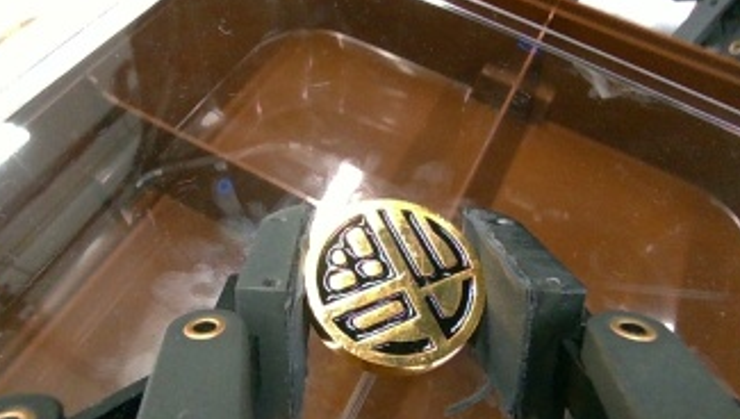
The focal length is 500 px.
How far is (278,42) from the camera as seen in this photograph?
25.0 centimetres

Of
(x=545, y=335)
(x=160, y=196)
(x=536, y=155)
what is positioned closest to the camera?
(x=545, y=335)

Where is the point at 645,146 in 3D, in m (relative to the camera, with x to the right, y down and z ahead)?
(0.122, -0.028, 0.226)

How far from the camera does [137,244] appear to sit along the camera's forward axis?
7.38 inches

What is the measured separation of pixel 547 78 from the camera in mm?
222

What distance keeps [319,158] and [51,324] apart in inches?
4.81

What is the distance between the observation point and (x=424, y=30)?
231 millimetres

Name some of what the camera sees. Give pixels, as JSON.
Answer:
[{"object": "glass", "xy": [87, 176]}]

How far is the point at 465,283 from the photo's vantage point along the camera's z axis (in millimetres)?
92

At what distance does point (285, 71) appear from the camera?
0.24m

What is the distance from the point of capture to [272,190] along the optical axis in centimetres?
15.8

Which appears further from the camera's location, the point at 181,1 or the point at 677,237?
the point at 677,237

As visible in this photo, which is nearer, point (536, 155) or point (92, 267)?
point (92, 267)

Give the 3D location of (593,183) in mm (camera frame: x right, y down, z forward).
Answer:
(100, -12, 227)

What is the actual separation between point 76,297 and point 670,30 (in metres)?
0.33

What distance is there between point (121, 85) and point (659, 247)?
0.22 m

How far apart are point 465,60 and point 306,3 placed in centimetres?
8.3

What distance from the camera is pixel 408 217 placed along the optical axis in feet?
0.32
